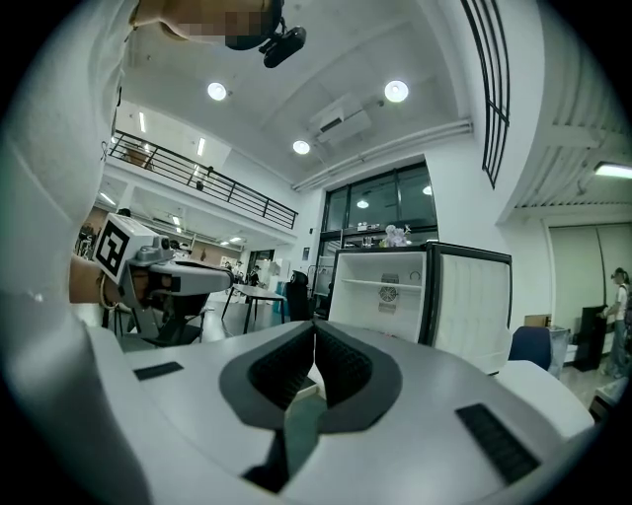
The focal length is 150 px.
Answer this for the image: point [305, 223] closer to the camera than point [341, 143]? no
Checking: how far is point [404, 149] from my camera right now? 10.8 ft
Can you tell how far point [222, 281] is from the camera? 0.6 ft
